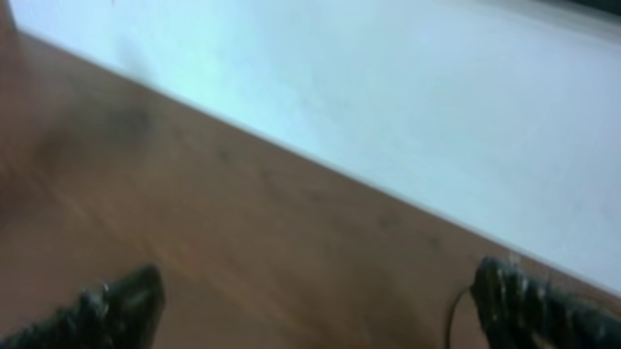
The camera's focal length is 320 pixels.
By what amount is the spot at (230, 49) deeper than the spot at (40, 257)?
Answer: 25.0 cm
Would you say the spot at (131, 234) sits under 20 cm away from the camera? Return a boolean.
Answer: false
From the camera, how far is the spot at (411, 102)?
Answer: 54.3 cm
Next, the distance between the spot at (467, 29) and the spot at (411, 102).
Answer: 13.3 cm
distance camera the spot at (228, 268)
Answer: 42.5 cm
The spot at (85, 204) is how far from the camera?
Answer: 44.6 cm
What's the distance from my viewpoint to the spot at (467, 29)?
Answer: 46.3 cm
